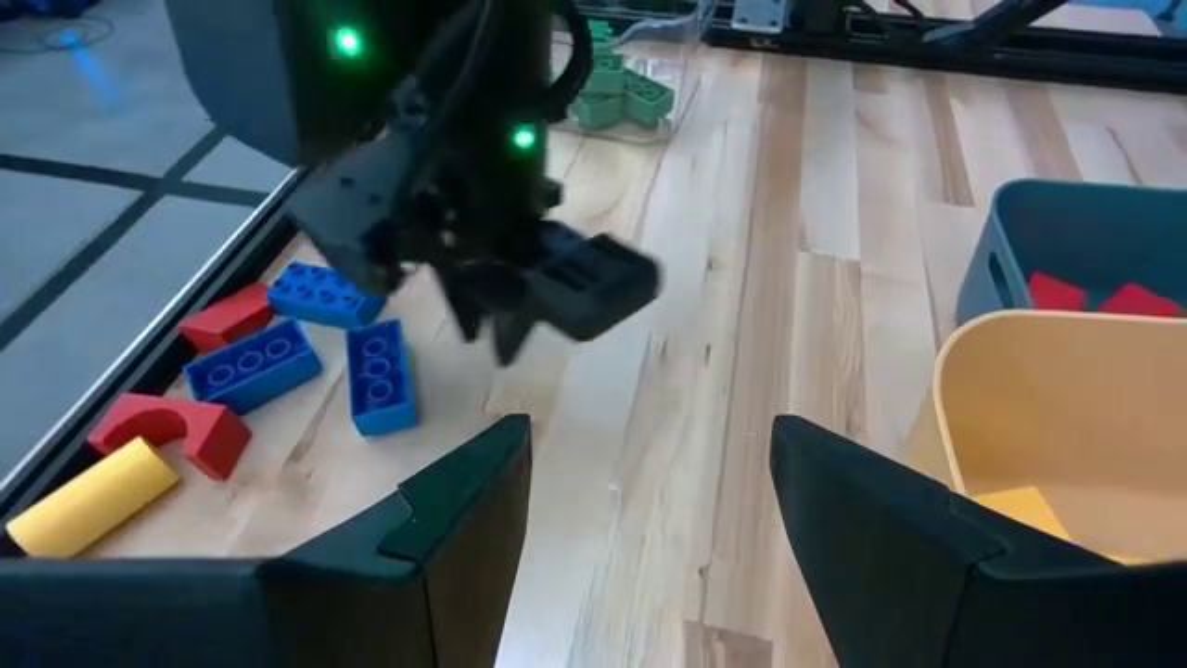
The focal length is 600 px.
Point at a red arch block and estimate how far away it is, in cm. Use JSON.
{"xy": [145, 416], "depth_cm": 31.1}
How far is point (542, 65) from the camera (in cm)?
23.0
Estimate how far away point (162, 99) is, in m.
2.134
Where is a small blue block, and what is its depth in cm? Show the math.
Pixel: (249, 372)
Edges: (239, 340), (266, 401)
Size in pixels = √((266 − 239)² + (401 − 340)²) = 67 px
Real size ≈ 4.0 cm
Distance from the camera = focal length × real size ÷ size in pixels = 600 × 4.0 ÷ 67 = 35.8 cm
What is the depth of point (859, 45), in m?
0.586
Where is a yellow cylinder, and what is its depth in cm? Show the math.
Pixel: (88, 507)
Edges: (74, 477), (110, 531)
Size in pixels = √((110 − 74)² + (531 − 477)²) = 65 px
Real size ≈ 3.1 cm
Distance from the camera = focal length × real size ÷ size in pixels = 600 × 3.1 ÷ 65 = 28.6 cm
